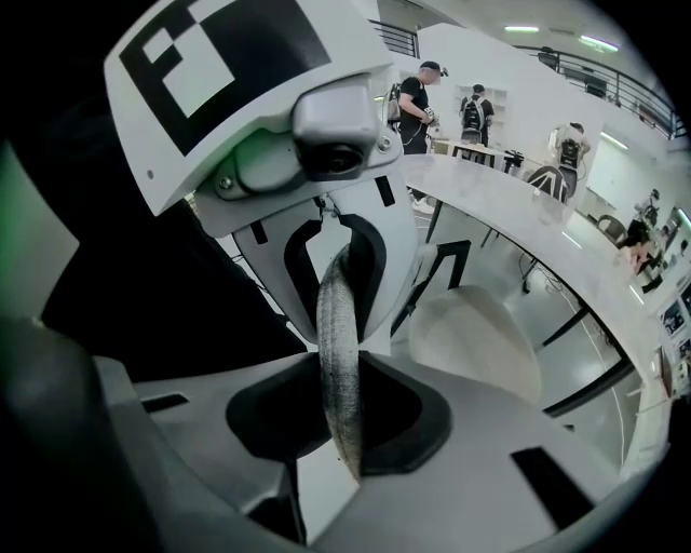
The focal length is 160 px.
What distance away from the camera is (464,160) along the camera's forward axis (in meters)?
0.69

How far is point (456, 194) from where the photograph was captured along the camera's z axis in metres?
0.35
